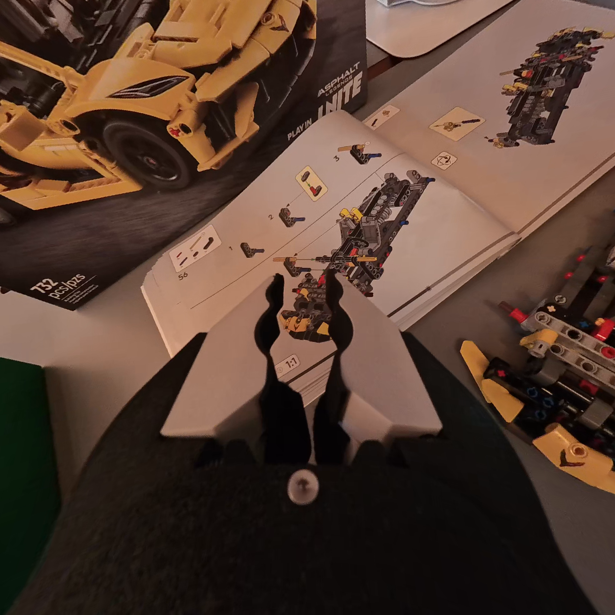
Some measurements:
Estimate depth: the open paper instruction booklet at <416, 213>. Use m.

roughly 0.201m

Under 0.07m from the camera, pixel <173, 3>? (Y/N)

N

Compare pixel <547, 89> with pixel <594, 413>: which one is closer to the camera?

pixel <594, 413>

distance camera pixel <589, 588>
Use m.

roughly 0.127m

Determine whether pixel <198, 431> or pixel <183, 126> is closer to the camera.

pixel <198, 431>

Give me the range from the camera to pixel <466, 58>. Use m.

roughly 0.267m

